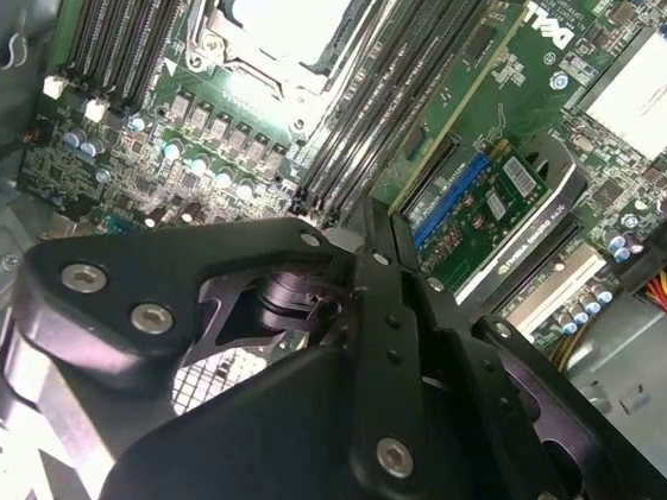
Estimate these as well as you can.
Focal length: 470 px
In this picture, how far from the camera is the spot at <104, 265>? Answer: 7.8 cm
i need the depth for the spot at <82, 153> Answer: 25.3 cm
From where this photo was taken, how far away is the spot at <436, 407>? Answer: 8.9 cm
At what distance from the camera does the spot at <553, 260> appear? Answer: 25.8 cm
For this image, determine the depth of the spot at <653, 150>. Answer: 21.5 cm
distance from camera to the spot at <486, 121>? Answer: 22.7 cm
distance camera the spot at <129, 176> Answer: 25.8 cm
